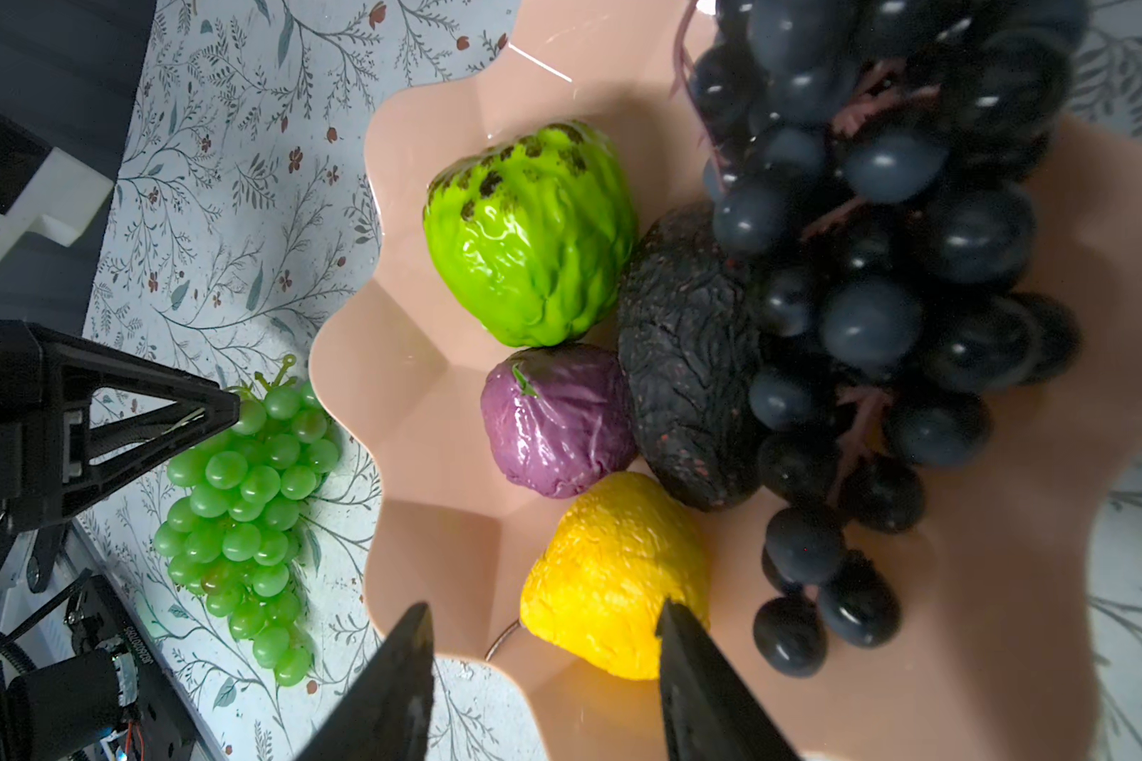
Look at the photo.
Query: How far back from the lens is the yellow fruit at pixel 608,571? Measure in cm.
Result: 13.1 centimeters
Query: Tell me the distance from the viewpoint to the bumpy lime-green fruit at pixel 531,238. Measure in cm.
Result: 14.2 centimeters
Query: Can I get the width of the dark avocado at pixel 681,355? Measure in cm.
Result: 4.1 centimeters
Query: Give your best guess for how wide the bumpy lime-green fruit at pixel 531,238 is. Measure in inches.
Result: 2.7 inches
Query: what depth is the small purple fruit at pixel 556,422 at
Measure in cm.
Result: 15.5 centimeters
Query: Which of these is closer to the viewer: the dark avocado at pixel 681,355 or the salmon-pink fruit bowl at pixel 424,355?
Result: The dark avocado
